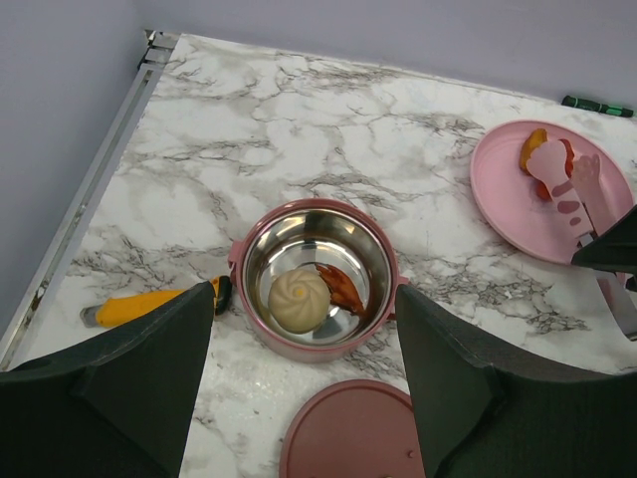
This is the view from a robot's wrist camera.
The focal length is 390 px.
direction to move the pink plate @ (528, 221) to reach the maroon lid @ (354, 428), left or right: left
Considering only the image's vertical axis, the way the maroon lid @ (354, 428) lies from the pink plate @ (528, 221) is down.
